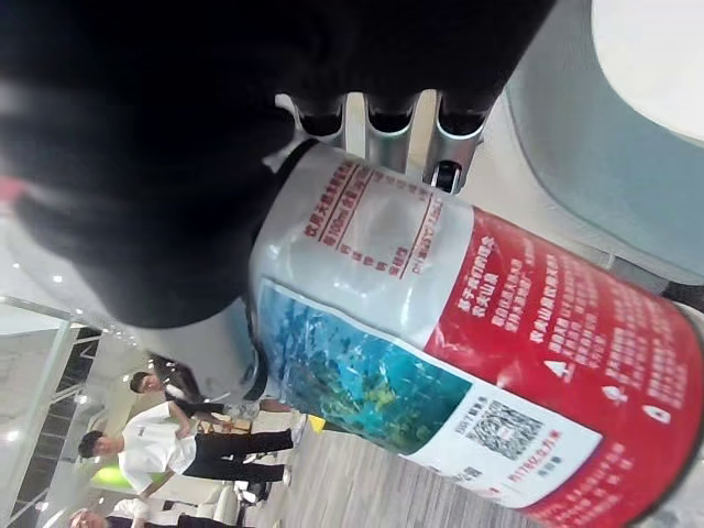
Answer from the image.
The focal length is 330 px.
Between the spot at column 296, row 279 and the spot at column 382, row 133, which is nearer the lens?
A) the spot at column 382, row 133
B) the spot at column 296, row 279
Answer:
B)
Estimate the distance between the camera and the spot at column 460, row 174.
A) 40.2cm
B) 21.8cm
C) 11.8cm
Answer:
C)
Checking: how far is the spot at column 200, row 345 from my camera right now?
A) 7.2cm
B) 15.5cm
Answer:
A)
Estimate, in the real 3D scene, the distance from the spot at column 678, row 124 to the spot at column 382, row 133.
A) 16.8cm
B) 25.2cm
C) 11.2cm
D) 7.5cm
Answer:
A)
